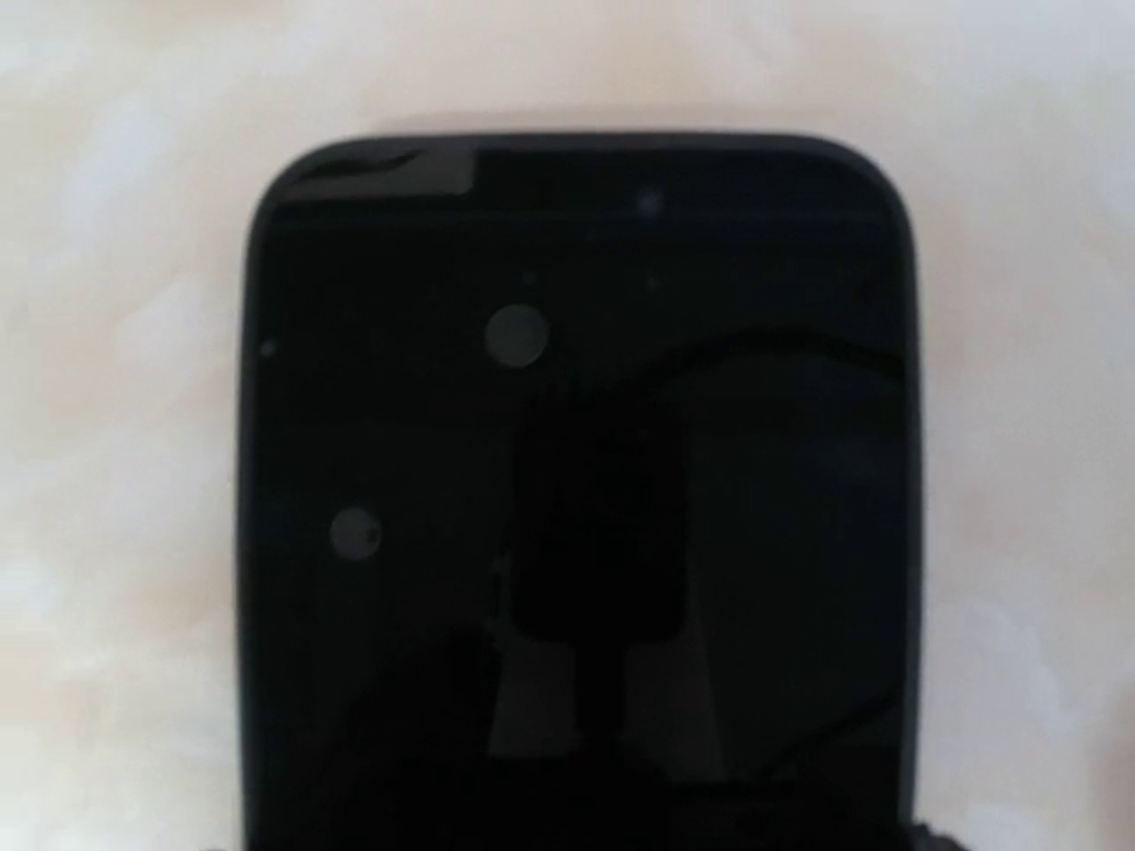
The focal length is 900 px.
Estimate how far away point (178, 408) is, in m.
0.100
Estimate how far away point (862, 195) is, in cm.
9.1
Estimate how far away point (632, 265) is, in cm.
9.0
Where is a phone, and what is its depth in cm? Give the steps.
Position in the image: (580, 523)
Edges: (239, 492), (918, 489)
Size in the image = sqrt((918 - 239)**2 + (492 - 489)**2) = 679 px
Real size ~ 7.0 cm
Distance = focal length * real size / size in the image = 900 * 7.0 / 679 = 9.3 cm
